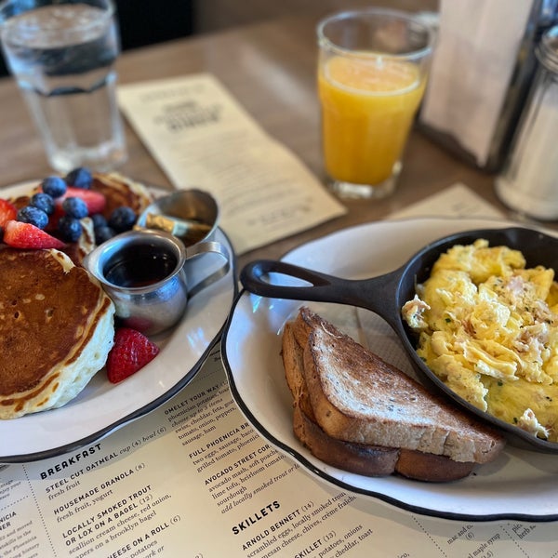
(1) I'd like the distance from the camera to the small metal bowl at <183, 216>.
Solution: 51.5 cm
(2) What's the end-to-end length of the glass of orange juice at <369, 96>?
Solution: 13.6 cm
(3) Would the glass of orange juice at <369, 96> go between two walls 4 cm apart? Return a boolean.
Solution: False
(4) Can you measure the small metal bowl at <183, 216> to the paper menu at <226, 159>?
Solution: 13.1 cm
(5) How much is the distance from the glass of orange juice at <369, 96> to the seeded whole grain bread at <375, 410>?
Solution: 23.2 cm
